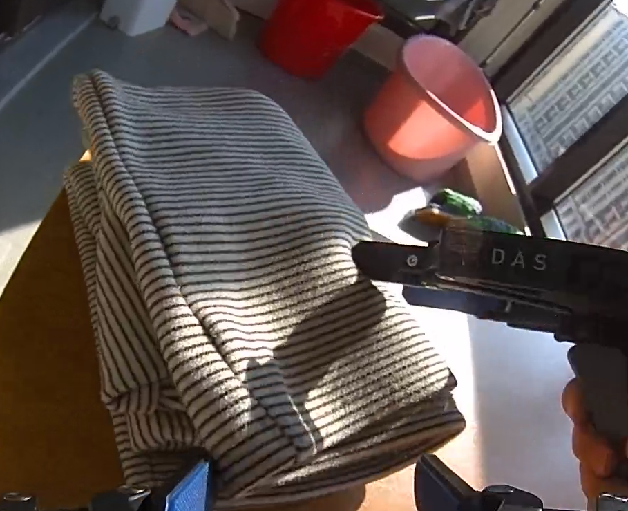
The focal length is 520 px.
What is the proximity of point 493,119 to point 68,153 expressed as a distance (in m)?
1.316

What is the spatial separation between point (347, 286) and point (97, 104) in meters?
0.129

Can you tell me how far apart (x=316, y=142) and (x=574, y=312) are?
1.317m

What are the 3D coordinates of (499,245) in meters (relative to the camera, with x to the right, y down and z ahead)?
(0.068, -0.005, 0.183)

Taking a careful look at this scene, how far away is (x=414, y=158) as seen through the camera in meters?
1.569

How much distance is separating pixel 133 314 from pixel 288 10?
160.5 centimetres

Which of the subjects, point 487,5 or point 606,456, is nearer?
point 606,456

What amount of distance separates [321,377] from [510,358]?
25.1 cm

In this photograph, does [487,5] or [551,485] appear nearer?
[551,485]

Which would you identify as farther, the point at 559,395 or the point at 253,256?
the point at 559,395

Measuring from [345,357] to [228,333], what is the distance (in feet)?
0.190

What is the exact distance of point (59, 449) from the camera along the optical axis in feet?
0.581

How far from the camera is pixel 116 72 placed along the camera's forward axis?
47.10 inches

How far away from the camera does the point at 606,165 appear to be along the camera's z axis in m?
1.368

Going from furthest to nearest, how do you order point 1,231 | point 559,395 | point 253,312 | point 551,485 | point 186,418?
point 1,231
point 559,395
point 551,485
point 253,312
point 186,418

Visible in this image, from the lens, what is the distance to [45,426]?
0.179 meters

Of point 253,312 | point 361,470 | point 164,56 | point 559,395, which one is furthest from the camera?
point 164,56

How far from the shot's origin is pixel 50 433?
0.179 metres

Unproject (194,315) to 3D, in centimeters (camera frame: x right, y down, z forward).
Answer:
(-3.8, 1.8, 16.0)

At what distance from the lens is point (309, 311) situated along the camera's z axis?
19.6cm

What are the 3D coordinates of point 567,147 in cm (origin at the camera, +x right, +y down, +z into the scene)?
(76.8, -35.6, 143.5)

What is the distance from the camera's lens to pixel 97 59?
1191 millimetres

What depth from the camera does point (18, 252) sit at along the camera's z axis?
758mm
